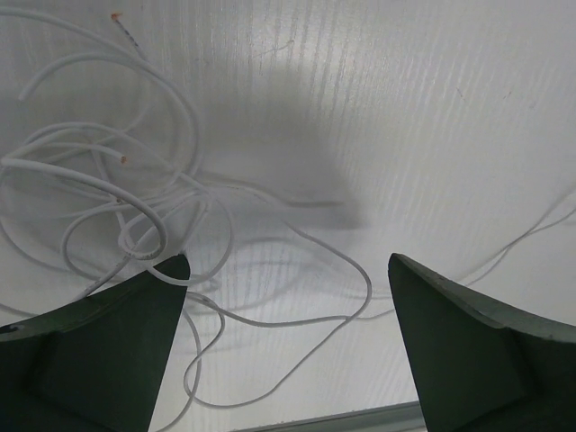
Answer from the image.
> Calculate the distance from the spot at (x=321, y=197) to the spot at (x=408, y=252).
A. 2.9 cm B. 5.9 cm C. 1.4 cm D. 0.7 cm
B
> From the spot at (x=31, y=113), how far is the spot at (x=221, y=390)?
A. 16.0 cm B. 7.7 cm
A
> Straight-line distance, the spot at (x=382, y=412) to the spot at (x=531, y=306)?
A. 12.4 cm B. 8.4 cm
A
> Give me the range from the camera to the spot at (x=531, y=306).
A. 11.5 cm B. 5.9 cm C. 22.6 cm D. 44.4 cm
C
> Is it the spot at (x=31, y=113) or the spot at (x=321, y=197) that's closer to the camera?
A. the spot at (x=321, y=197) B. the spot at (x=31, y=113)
B
